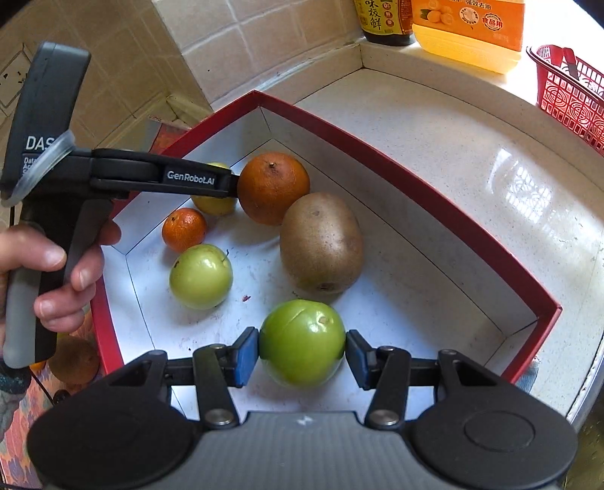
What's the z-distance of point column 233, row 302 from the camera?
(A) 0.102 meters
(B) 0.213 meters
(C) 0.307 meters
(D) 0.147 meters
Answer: B
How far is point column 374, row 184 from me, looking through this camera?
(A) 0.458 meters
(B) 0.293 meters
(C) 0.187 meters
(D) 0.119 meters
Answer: C
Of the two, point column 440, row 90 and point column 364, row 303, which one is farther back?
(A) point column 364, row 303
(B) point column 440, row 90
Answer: B
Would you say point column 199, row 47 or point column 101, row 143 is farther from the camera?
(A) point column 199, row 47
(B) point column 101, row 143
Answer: B
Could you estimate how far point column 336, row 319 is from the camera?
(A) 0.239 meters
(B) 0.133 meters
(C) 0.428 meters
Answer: B
